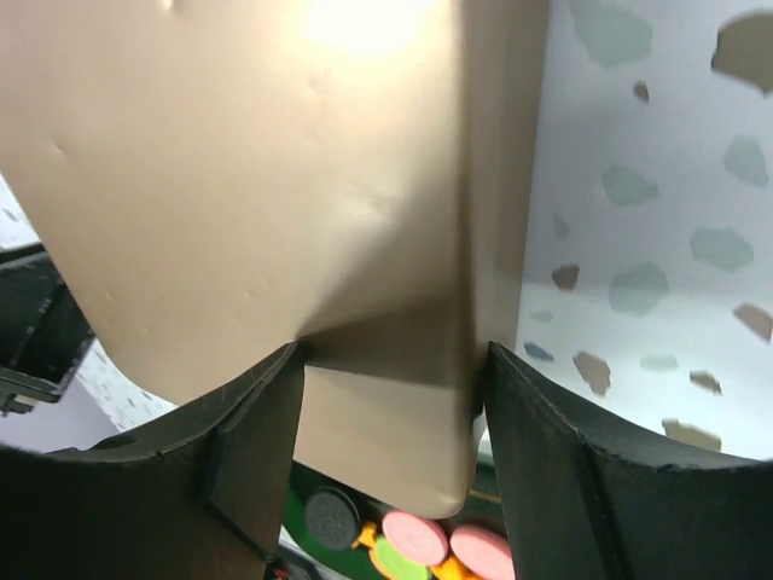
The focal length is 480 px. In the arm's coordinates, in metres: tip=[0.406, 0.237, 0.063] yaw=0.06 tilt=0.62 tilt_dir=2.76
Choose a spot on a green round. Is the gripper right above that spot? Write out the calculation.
Green round: at (393, 561)
Going straight down, the gripper lands at: (391, 354)
Gap right in the picture: about -0.029 m
Gap up in the picture: about -0.250 m
Picture right, in the arm's axes = (cos(yaw), sin(yaw)) = (cos(0.06), sin(0.06)) = (0.998, 0.060)
Picture up, in the arm's axes = (-sin(yaw), cos(yaw)) = (-0.060, 0.998)
Move = gap right * picture right + gap up * picture up = -0.029 * (0.998, 0.060) + (-0.250) * (-0.060, 0.998) = (-0.014, -0.251) m
New position = tip + move = (0.406, 0.237) + (-0.014, -0.251) = (0.392, -0.014) m
Distance to move = sqrt((-0.014)^2 + (-0.251)^2) = 0.251 m
Lined up (within 0.02 m)? 0.251 >= 0.02, so no
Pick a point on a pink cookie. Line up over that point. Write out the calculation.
Pink cookie: at (419, 540)
Going straight down, the gripper lands at: (391, 354)
Gap right in the picture: about -0.008 m (measured parallel to the ground, though from here the point appears right of the landing spot)
Gap up in the picture: about -0.194 m
Picture right, in the arm's axes = (cos(yaw), sin(yaw)) = (cos(0.06), sin(0.06)) = (0.998, 0.060)
Picture up, in the arm's axes = (-sin(yaw), cos(yaw)) = (-0.060, 0.998)
Move = gap right * picture right + gap up * picture up = -0.008 * (0.998, 0.060) + (-0.194) * (-0.060, 0.998) = (0.004, -0.194) m
New position = tip + move = (0.406, 0.237) + (0.004, -0.194) = (0.410, 0.043) m
Distance to move = sqrt(0.004^2 + (-0.194)^2) = 0.194 m
Lined up to begin with (within 0.02 m)? 0.194 >= 0.02, so no
